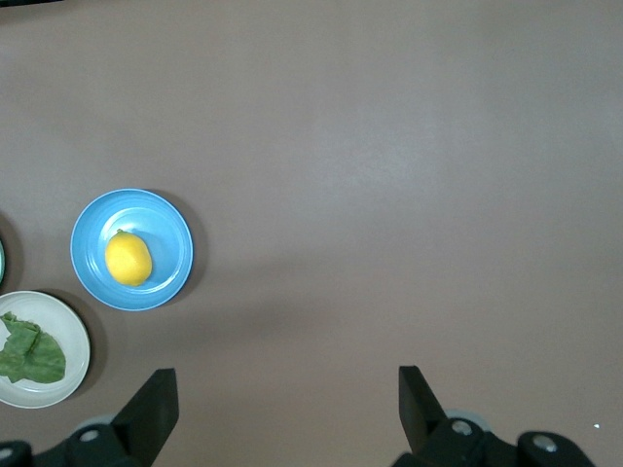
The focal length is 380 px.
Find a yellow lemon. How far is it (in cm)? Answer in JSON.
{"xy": [128, 258], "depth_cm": 56.6}
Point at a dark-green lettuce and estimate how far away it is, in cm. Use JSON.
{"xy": [28, 352], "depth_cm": 62.7}
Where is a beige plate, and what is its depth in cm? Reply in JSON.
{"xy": [45, 394], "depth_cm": 63.5}
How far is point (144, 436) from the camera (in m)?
0.120
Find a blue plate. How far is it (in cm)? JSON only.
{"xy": [168, 284], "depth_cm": 61.5}
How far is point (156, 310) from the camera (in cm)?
63.3
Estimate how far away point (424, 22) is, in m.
0.596
